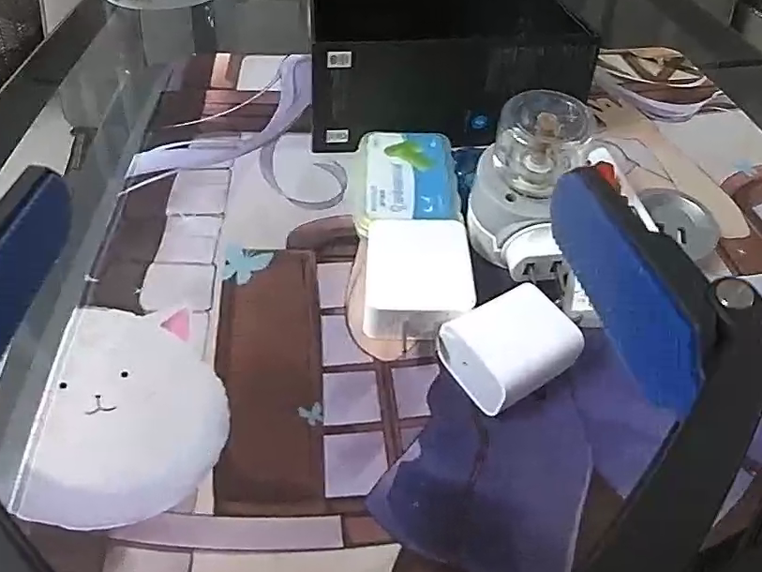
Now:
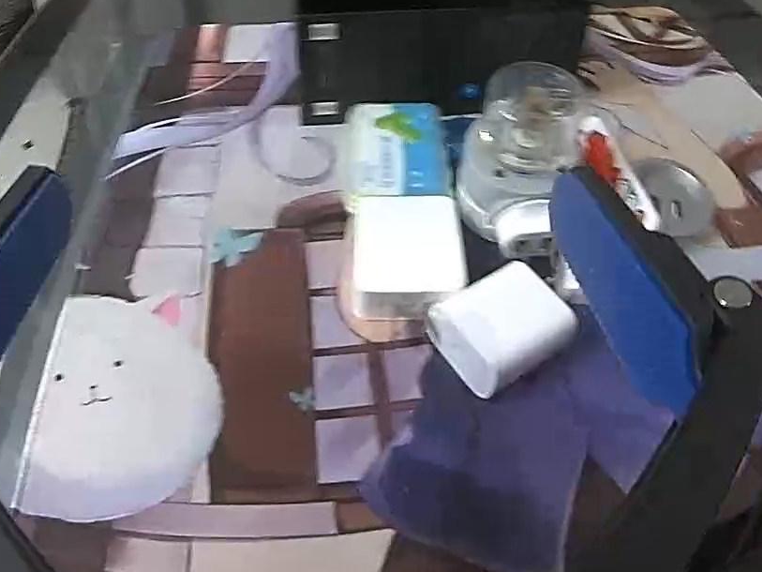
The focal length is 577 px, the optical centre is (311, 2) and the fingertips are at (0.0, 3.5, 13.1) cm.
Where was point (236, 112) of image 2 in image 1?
[249, 137]
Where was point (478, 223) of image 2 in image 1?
[487, 248]
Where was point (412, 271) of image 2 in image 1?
[422, 289]
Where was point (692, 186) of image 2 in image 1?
[696, 214]
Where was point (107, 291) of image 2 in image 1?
[115, 304]
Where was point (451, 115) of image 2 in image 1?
[461, 146]
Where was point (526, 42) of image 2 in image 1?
[536, 74]
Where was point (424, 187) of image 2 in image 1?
[434, 211]
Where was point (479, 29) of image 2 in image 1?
[490, 61]
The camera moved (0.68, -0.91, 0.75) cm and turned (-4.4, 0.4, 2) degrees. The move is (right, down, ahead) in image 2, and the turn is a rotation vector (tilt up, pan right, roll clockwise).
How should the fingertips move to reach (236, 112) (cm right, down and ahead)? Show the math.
Same point in image 1: (249, 137)
Lens distortion: too large to triangulate
Depth ≈ 34.2 cm
Right of the camera = (x − centre x) × depth ÷ focal length = (236 − 311) × 34.2 ÷ 577 = -4.4 cm
Down from the camera = (y − centre y) × depth ÷ focal length = (112 − 2) × 34.2 ÷ 577 = 6.5 cm
Offset = (right, down, depth) − fingertips = (-4.4, 6.5, 34.2) − (0.0, 3.5, 13.1) = (-4.4, 3.0, 21.1) cm
Between the fingers? no
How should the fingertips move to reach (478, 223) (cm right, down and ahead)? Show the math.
Same point in image 1: (487, 248)
Lens distortion: too large to triangulate
Depth ≈ 23.6 cm
Right of the camera ≈ 7.4 cm
Down from the camera ≈ 9.8 cm
Offset = (right, down, depth) − fingertips = (7.4, 9.8, 23.6) − (0.0, 3.5, 13.1) = (7.4, 6.3, 10.5) cm
Between the fingers? no
